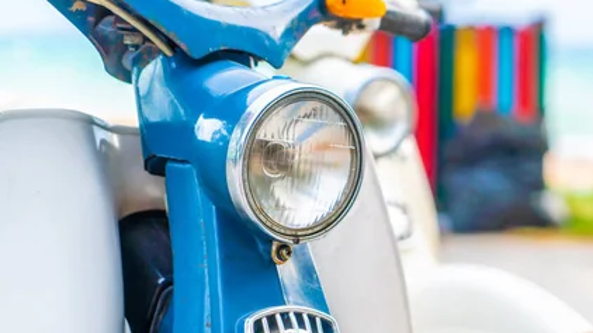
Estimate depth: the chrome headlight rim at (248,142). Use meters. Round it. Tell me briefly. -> Around 1.4 m.
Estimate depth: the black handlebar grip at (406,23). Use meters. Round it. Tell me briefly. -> Around 1.9 m.
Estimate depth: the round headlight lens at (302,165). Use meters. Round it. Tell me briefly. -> Around 1.5 m.
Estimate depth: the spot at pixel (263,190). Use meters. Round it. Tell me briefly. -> Around 1.5 m.
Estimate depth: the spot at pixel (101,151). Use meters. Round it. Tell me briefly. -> Around 1.6 m.
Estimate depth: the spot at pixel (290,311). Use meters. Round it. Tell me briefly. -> Around 1.5 m.
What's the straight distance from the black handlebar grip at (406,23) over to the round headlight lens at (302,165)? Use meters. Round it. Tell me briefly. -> Just about 0.5 m.
